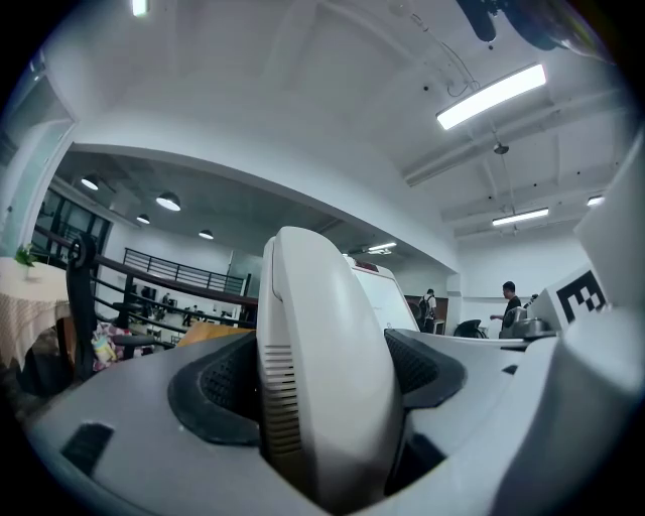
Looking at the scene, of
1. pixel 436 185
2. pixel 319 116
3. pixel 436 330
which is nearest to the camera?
pixel 319 116

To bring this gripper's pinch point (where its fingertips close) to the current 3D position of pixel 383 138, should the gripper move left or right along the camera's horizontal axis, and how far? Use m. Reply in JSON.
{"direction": "right", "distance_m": 0.970}

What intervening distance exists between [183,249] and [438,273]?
957.0 centimetres

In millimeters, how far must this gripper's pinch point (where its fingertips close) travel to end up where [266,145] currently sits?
1979

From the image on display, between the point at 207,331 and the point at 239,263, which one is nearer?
the point at 207,331

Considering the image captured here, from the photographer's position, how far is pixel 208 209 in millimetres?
5010

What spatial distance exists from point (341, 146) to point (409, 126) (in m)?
1.133

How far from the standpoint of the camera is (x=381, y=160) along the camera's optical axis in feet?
7.444

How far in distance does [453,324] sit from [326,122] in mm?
5496

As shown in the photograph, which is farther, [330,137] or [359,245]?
[359,245]

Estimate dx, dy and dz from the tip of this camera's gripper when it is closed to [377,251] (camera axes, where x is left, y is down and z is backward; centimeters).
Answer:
(-184.6, -23.5, -492.5)

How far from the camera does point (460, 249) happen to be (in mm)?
3621

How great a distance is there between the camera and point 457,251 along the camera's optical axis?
3.558 m

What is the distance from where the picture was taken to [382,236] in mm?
2260

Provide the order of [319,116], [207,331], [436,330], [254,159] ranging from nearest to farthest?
1. [207,331]
2. [254,159]
3. [319,116]
4. [436,330]

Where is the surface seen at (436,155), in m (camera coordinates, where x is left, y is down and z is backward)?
(-1.965, -1.754, -1.976)

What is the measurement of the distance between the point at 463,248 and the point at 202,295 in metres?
5.754

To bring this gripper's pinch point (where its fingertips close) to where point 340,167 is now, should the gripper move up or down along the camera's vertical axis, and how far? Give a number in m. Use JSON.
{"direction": "up", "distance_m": 1.260}

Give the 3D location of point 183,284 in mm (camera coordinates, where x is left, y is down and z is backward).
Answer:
(1190, 240, -1020)

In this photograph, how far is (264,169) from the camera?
4.598 ft

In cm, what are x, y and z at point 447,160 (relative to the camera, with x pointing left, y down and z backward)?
(-208.4, -160.9, -186.0)

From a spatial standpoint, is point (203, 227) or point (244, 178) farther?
point (203, 227)

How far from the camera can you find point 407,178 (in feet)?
8.072

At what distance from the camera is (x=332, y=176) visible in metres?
1.797

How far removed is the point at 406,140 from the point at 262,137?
85.65 inches

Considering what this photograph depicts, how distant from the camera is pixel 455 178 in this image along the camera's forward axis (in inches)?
87.22

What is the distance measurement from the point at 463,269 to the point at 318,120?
501.5 centimetres
